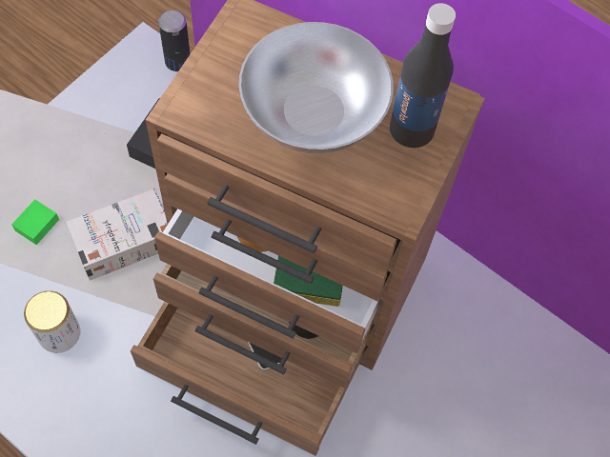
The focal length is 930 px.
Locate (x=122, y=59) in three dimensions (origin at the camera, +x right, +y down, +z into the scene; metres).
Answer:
(-0.371, -0.344, 1.888)

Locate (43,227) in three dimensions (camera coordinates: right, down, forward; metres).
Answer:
(-0.475, -0.003, 1.683)

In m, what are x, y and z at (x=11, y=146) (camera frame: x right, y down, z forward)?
(-0.564, -0.159, 1.787)

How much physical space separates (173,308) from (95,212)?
22.8 cm

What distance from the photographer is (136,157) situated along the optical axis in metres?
1.77

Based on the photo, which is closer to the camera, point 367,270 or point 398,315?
point 367,270

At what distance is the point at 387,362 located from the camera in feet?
5.32

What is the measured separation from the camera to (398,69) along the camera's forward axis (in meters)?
1.26

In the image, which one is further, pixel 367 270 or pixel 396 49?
pixel 396 49

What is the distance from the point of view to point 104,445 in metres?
1.54

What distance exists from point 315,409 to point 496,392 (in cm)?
31.6

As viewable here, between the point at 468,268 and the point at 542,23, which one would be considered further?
the point at 468,268

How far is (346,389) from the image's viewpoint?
157.2 centimetres

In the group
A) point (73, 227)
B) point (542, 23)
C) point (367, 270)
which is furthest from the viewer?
point (73, 227)

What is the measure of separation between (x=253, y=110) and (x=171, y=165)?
15.6 centimetres

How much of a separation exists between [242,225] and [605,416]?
73.9cm

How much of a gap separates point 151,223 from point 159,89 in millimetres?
339

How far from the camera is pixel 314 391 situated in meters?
1.57

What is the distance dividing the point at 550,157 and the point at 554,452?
50.2 centimetres

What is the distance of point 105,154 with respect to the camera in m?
1.79

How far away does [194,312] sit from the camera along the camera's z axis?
1.51 metres

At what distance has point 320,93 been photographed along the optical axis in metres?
1.24

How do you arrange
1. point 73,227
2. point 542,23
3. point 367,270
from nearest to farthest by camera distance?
1. point 367,270
2. point 542,23
3. point 73,227
